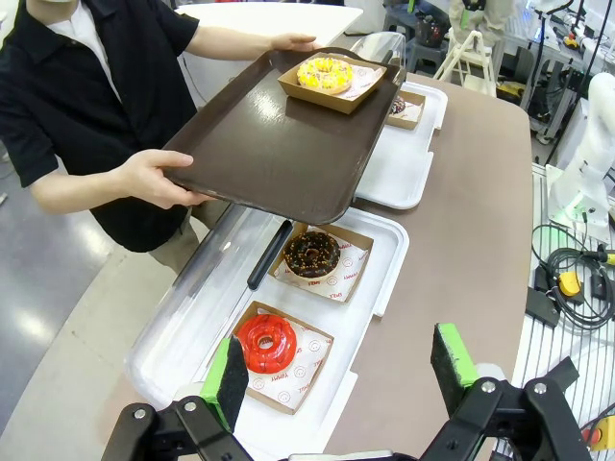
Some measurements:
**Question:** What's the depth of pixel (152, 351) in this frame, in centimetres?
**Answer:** about 50.2 cm

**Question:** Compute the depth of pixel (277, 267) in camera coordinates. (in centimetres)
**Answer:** about 59.4 cm

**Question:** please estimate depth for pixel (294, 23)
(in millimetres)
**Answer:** about 1337 mm

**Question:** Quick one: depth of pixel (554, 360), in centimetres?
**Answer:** about 63.6 cm

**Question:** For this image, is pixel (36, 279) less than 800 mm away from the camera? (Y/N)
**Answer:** N

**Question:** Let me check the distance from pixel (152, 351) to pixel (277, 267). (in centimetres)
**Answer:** about 25.3 cm

